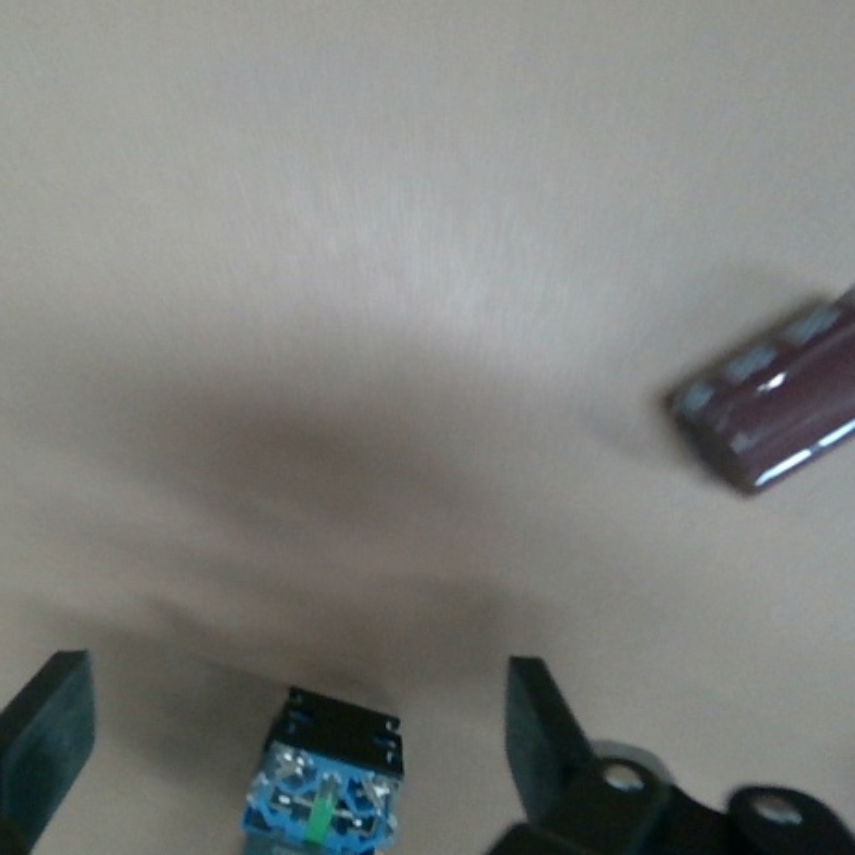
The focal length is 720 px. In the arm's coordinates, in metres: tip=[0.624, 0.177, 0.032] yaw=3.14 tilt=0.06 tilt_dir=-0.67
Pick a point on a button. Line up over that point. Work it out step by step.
Button: pixel (327, 783)
Where the gripper would land: (318, 621)
Gap right in the picture ≈ 0.004 m
Gap up in the picture ≈ -0.031 m
Picture right, in the arm's axes = (cos(yaw), sin(yaw)) = (cos(3.14), sin(3.14)) = (-1.000, 0.002)
Picture up, in the arm's axes = (-sin(yaw), cos(yaw)) = (-0.002, -1.000)
Move = gap right × picture right + gap up × picture up = 0.004 × (-1.000, 0.002) + (-0.031) × (-0.002, -1.000) = (-0.004, 0.031) m
Target = tip + move = (0.624, 0.177) + (-0.004, 0.031) = (0.620, 0.208) m
Length of the move = √((-0.004)² + 0.031²) = 0.031 m
Lined up before moving (within 0.02 m)? 0.031 ≥ 0.02, so no
